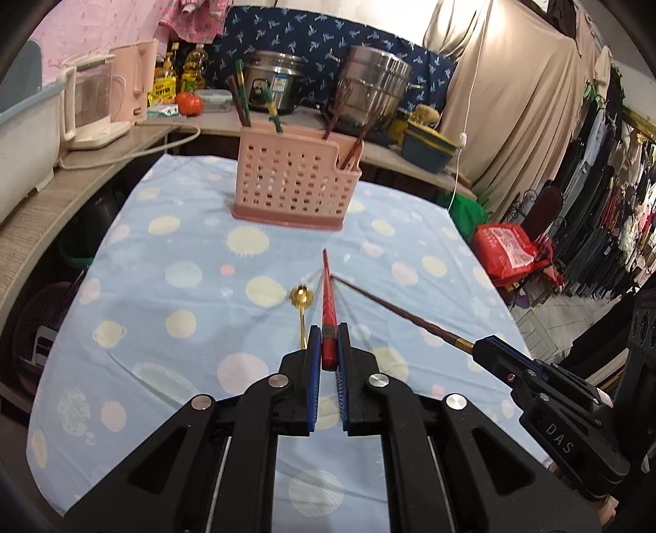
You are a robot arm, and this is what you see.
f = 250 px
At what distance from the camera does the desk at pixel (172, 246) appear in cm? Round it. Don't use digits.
Thirty centimetres.
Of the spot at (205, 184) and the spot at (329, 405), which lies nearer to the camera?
The spot at (329, 405).
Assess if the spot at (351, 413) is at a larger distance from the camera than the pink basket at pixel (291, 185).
Nope.
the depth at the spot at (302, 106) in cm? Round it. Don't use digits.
One hundred eleven centimetres.
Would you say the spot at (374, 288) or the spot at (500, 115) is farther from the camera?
The spot at (500, 115).
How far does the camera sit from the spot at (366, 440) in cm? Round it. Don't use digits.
Nineteen centimetres.
